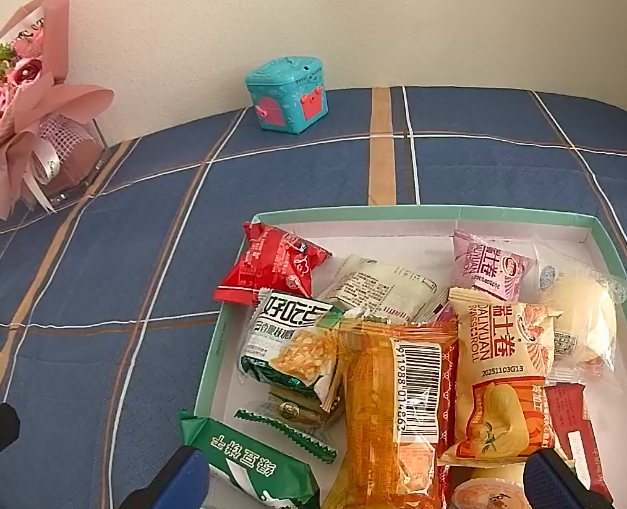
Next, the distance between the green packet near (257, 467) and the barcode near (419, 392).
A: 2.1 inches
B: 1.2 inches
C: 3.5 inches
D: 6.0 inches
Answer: C
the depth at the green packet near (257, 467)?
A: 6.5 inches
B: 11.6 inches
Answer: A
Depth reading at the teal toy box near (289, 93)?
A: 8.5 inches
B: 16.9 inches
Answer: B
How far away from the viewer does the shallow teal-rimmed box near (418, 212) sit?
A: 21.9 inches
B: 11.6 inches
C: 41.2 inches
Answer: B
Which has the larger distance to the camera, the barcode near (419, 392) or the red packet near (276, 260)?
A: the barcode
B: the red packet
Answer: B
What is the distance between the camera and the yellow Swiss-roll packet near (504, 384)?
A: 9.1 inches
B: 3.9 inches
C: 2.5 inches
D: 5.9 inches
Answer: D
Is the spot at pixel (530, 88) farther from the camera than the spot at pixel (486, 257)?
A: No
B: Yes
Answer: B
